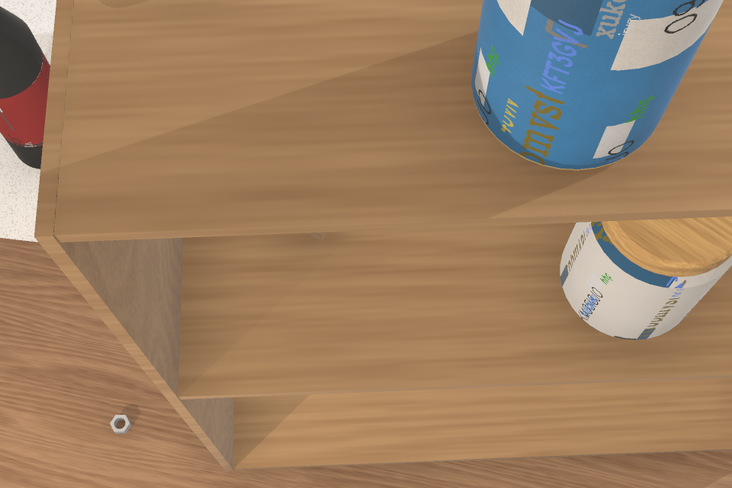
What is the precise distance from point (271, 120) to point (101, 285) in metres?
0.10

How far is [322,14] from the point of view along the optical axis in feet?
1.19

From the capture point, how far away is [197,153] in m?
0.34

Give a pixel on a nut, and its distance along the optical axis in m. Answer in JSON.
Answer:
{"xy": [115, 422], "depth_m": 0.756}

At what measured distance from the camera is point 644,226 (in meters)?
0.45

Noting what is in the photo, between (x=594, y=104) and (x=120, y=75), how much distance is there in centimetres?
16.5

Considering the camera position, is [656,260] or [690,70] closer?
[690,70]

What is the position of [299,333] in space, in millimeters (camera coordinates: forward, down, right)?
(548, 49, -36)

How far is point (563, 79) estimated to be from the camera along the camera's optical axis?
28.5 cm

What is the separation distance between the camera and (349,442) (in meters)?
0.75

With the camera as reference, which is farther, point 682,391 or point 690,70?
point 682,391

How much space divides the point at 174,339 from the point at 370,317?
10.5 centimetres

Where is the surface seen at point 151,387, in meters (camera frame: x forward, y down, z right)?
(0.770, 0.110, -0.164)

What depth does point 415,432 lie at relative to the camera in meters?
0.75

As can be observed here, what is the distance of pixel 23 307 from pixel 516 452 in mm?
399

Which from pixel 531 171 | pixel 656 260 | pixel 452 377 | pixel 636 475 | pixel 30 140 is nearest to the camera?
pixel 531 171

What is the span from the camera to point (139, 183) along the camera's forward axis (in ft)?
1.10

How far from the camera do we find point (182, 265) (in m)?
0.56
